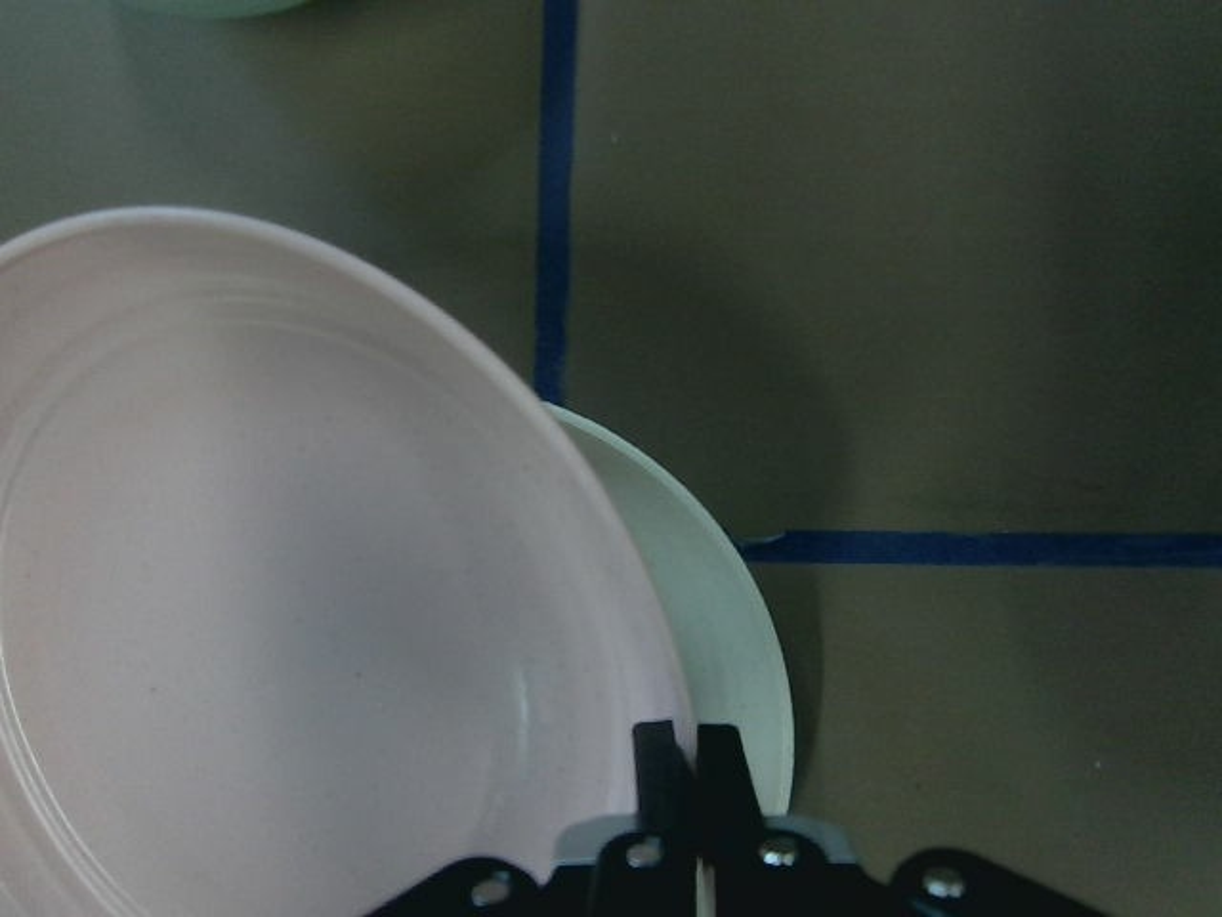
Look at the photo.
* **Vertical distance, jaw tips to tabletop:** 0.106 meters
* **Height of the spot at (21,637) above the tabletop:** 0.079 meters
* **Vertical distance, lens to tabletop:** 0.263 meters
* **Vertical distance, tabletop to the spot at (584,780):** 0.088 meters
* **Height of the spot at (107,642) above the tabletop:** 0.080 meters
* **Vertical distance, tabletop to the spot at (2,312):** 0.094 meters
